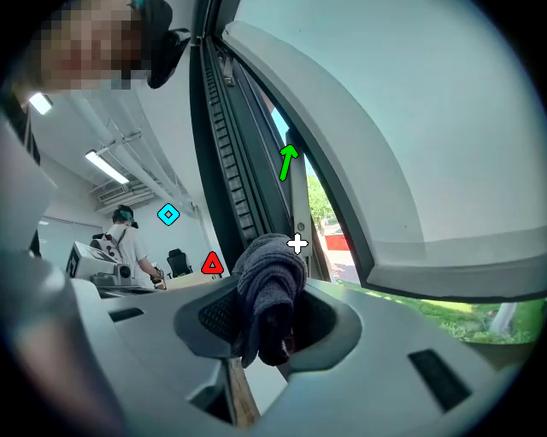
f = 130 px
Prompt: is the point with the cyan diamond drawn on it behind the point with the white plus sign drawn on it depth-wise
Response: Yes.

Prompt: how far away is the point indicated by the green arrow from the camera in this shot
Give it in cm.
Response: Approximately 18.9 centimeters.

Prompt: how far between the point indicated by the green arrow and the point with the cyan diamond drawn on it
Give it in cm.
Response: Approximately 458.9 centimeters.

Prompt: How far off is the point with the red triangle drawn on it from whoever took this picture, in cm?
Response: Approximately 352.6 centimeters.

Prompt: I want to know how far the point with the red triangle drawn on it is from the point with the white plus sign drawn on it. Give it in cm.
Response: Approximately 406.5 centimeters.

